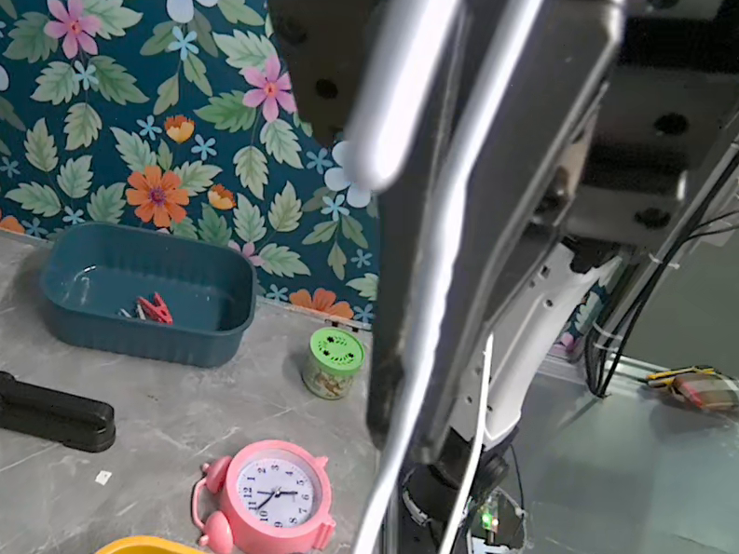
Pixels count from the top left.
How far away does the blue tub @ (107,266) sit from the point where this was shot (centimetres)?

About 85.0 centimetres from the camera.

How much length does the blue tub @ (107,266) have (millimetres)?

It comes to about 264 millimetres.

